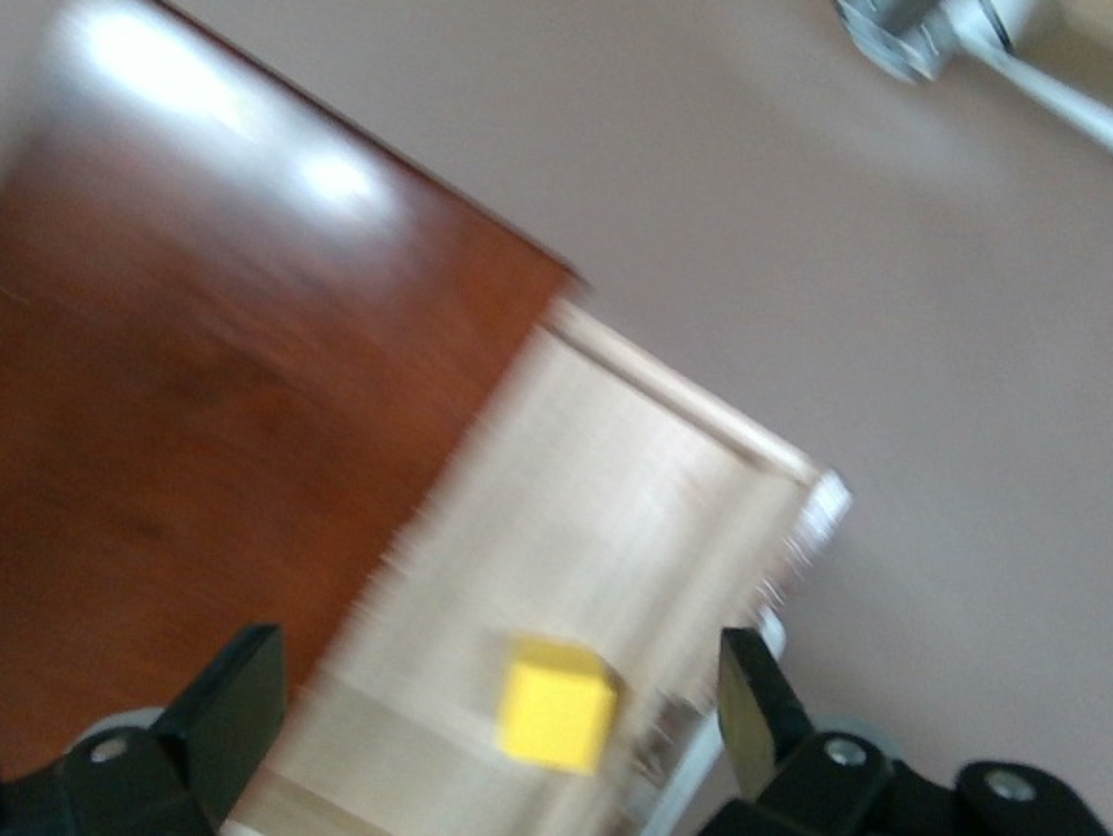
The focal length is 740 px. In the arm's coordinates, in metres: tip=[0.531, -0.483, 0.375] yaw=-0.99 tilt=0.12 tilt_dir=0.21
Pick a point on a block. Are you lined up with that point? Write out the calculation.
Block: at (561, 697)
Where the gripper would land: (511, 496)
Offset right in the picture ~ 0.027 m
Offset up in the picture ~ -0.107 m
Picture right, in the arm's axes = (cos(yaw), sin(yaw)) = (cos(-0.99), sin(-0.99)) = (0.549, -0.836)
Picture up, in the arm's axes = (-sin(yaw), cos(yaw)) = (0.836, 0.549)
Move = offset right * picture right + offset up * picture up = 0.027 * (0.549, -0.836) + (-0.107) * (0.836, 0.549) = (-0.075, -0.081) m
New position = tip + move = (0.531, -0.483) + (-0.075, -0.081) = (0.456, -0.564) m
Length of the move = sqrt((-0.075)**2 + (-0.081)**2) = 0.110 m
Lined up (within 0.02 m)? 0.110 >= 0.02, so no
